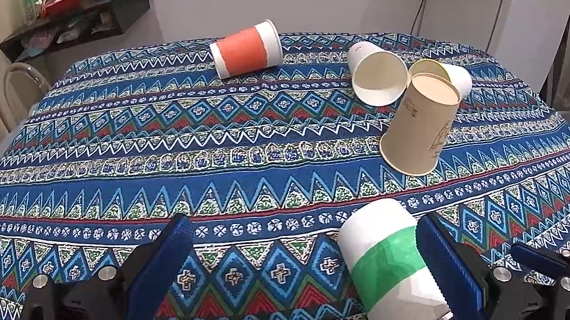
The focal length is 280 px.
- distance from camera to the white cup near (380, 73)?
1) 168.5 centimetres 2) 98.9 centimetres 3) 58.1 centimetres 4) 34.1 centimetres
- 4
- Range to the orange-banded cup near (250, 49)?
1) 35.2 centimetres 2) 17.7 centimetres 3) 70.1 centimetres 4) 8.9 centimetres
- 1
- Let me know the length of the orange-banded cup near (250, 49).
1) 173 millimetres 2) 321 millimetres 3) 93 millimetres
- 3
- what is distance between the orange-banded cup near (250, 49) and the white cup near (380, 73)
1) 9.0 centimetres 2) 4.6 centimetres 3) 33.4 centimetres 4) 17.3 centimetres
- 4
